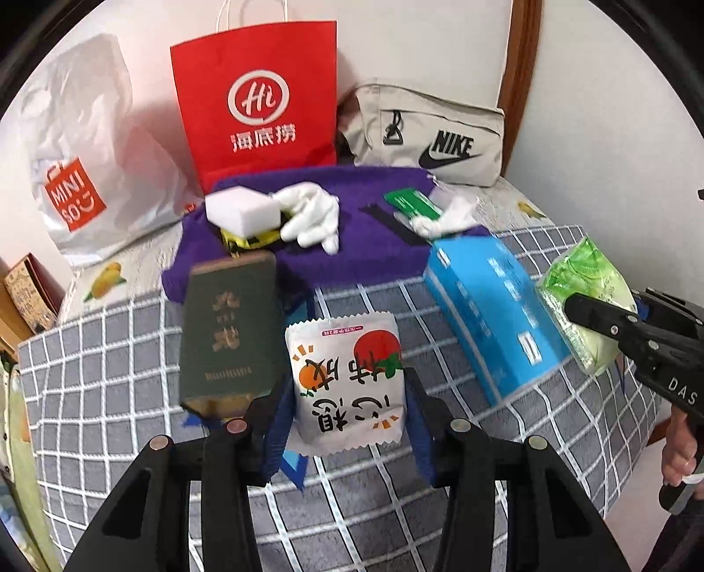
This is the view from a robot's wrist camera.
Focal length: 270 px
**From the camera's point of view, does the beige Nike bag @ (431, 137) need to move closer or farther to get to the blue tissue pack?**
closer

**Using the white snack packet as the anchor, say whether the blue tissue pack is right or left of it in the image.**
right

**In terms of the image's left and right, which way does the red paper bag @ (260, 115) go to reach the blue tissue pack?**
right

